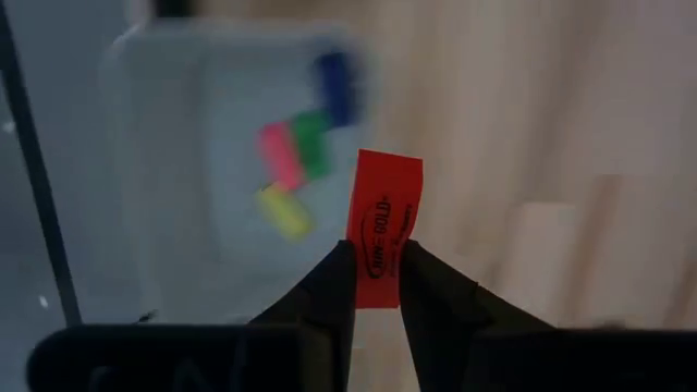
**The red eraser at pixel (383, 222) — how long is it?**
I'd say 0.045 m.

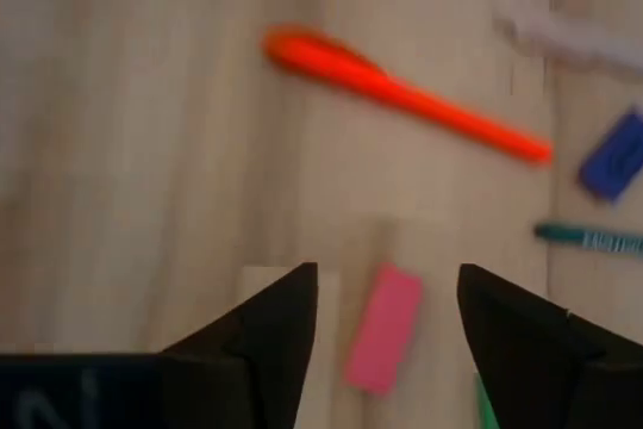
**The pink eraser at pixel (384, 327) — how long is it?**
I'd say 0.052 m.

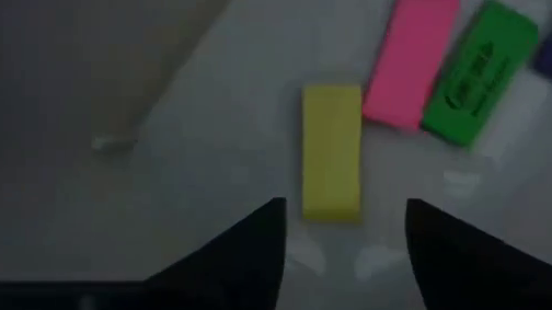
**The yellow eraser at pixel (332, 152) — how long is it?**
I'd say 0.048 m.

